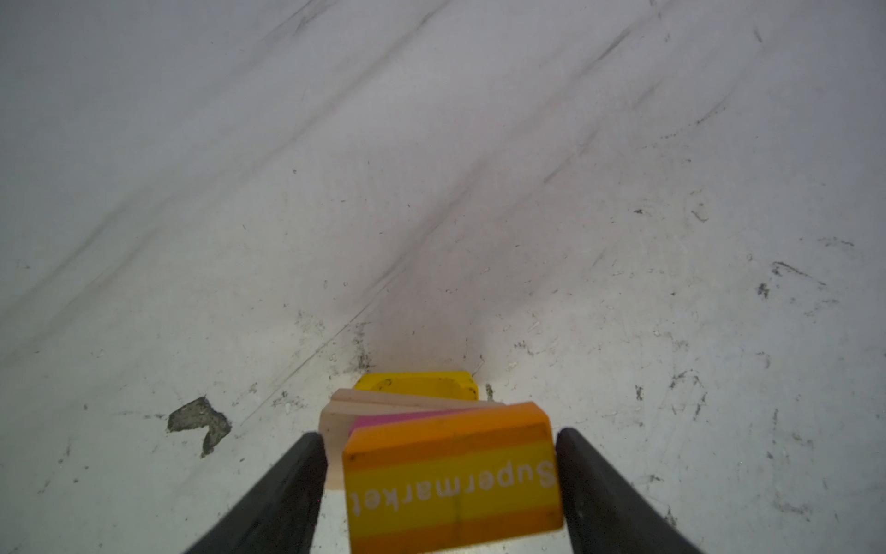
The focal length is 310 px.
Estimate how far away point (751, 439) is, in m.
0.174
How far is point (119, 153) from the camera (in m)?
0.176
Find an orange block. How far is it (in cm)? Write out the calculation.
Location: (450, 479)
Opposite edges: (346, 496), (555, 464)
Apparent span = √((555 - 346)² + (496 - 464)²) = 211 px
True span ≈ 5.5 cm
Depth = focal length · true span / apparent span = 310 · 5.5 / 211 = 8.1 cm
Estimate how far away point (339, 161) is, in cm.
18.1
